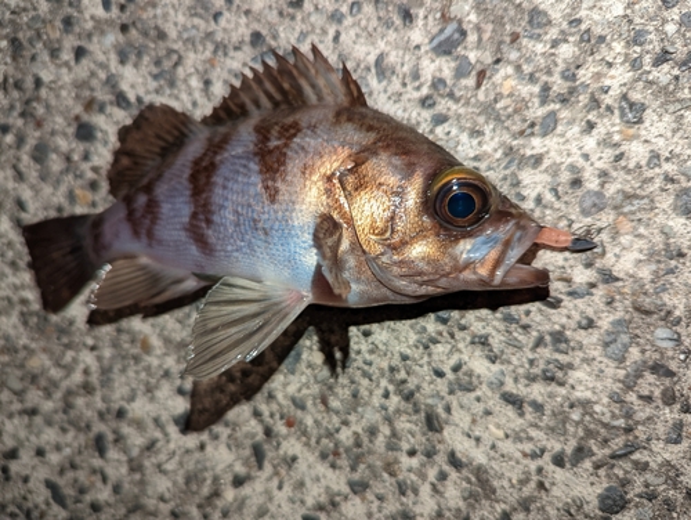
| the embedded pebble at <617, 340> span | 12 mm |
| width of the embedded pebble at <617, 340> | 8 mm |
